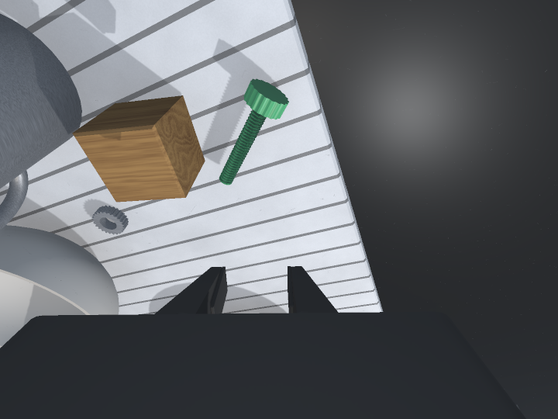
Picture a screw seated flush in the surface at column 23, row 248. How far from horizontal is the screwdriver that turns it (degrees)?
about 13 deg
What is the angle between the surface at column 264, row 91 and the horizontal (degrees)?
about 89 deg
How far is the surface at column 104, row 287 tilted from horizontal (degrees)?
about 72 deg
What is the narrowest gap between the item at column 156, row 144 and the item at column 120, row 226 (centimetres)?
about 6 cm
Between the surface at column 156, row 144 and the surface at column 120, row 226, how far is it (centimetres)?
about 13 cm
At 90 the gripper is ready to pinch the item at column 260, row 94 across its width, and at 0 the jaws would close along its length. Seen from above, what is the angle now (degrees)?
about 61 deg
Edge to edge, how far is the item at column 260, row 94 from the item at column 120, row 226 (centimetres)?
about 10 cm
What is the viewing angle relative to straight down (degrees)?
about 40 deg
